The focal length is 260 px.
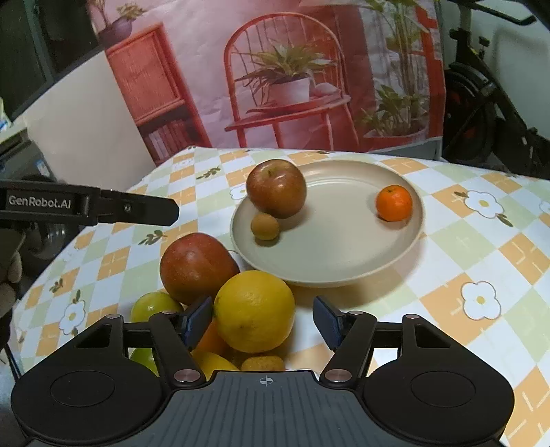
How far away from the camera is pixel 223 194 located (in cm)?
37.4

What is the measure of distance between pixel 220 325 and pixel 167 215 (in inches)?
3.17

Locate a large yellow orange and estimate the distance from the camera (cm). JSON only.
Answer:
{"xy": [254, 311], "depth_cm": 14.7}

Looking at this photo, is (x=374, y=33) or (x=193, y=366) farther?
(x=374, y=33)

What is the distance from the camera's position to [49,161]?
0.928 m

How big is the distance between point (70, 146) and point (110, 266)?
3.517ft

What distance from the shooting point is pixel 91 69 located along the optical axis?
74.6cm

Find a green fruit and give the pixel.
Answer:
(155, 306)

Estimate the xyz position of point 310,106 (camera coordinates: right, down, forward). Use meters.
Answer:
(0.162, -0.465, 0.795)

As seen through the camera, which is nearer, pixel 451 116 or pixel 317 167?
pixel 317 167

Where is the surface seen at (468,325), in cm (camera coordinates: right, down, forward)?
(15.2, 6.4, 13.8)

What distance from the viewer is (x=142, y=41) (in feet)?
1.794

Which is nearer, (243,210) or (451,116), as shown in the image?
(243,210)

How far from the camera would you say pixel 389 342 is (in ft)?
0.271

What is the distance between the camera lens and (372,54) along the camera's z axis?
0.688 meters

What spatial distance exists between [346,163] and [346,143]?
69.6cm

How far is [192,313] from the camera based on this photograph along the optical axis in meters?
0.110

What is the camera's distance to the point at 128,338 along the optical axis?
3.11 inches

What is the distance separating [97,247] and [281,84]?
723 millimetres
